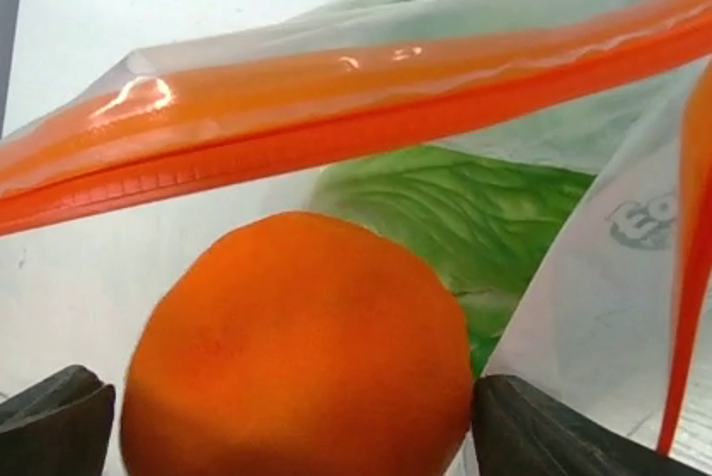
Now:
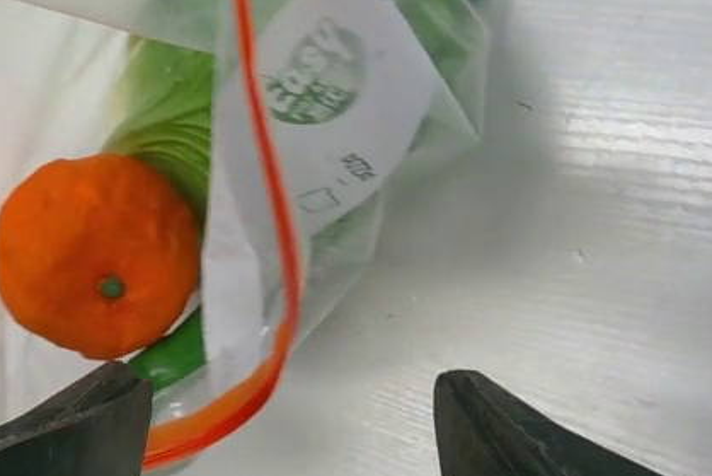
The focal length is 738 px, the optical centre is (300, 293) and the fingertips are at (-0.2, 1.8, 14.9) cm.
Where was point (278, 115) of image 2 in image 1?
[627, 242]
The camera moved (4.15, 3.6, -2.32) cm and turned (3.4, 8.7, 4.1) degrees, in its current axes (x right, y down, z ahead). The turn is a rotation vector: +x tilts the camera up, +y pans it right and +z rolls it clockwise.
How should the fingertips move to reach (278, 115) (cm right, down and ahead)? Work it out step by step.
Match in image 1: (627, 242)
Lens distortion: small
Corrected for the turn = (627, 242) rotated by (-3.4, -8.7, -4.1) degrees = (497, 269)
Disparity in x = 497 - 278 = 219 px
Pixels from centre = 497 - 300 = 197 px
Depth = (focal length · move right - pixels from centre · move ahead) / disparity = (738 · 4.15 - 197 · (-2.32)) / 219 = (3062.7 - (-457.04)) / 219 = 3519.74 / 219 = 16.1 cm
Right of the camera = (x - centre x) · depth / focal length = (278 - 300) · 16.1 / 738 = -0.5 cm
Down from the camera = (y - centre y) · depth / focal length = (115 - 293) · 16.1 / 738 = -3.9 cm
From the fingertips = (right, down, depth) - fingertips = (-0.5, -3.9, 16.1) - (-0.2, 1.8, 14.9) = (-0.3, -5.7, 1.2) cm
Between the fingers? no
